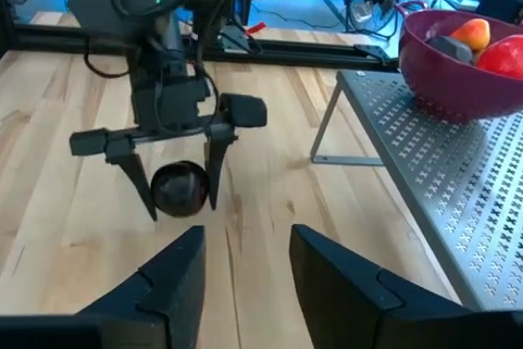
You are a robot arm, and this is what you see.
Q: If a plate must go to the left of both the dark ball located at [178, 181] and the red ball located at [520, 57] in the image, which one must it go beside, the red ball located at [520, 57] or the dark ball located at [178, 181]? Answer in JSON.
A: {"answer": "the dark ball"}
Q: To separate the dark ball located at [178, 181] from the red ball located at [520, 57] by inserting the gripper between them, on which side of the red ball located at [520, 57] does it enter in the image, right or left? Answer in JSON.
A: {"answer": "left"}
